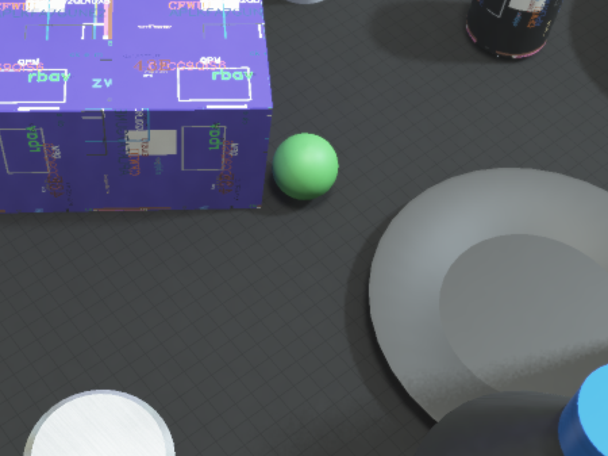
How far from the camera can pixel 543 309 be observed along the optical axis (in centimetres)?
64.0

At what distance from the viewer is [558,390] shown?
0.609 metres

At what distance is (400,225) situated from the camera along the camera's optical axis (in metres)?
0.652

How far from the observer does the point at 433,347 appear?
61.1 centimetres

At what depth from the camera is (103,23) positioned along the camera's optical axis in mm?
609

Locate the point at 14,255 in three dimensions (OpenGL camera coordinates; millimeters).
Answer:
(-181, -17, -627)

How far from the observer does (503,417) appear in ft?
1.010

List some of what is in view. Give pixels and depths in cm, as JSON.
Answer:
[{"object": "plate", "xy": [533, 291], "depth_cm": 64.7}]

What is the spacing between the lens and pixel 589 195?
2.236 feet

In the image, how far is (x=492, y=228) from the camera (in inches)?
26.33
